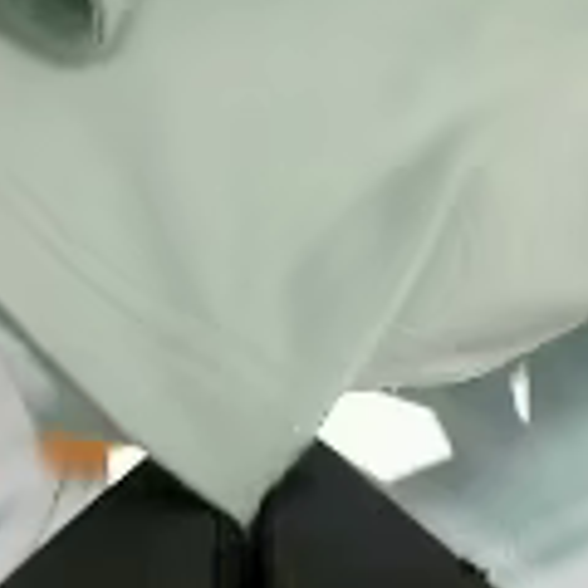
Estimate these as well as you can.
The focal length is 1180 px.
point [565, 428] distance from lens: 0.48m
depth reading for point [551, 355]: 0.46m
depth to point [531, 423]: 0.47m
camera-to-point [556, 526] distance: 0.50m
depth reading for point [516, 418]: 0.46m
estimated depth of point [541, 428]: 0.47m
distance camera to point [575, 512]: 0.50m
